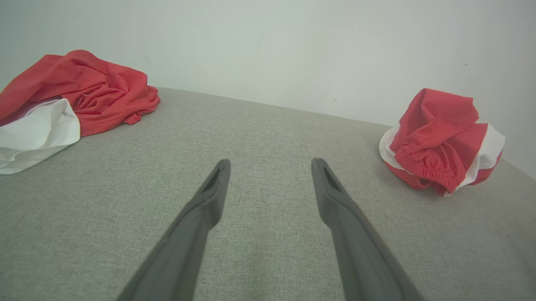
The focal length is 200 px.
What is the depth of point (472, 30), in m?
0.561
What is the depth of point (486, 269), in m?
0.217
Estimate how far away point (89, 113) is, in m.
0.282
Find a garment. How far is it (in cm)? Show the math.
Location: (441, 149)
Edge pixels: (405, 113), (485, 179)
Apparent span = sqrt((485 - 405)^2 + (179 - 113)^2) = 104 px
Real span ≈ 14.1 cm
Distance from the camera = focal length * real span / apparent span = 200 * 14.1 / 104 = 27.1 cm
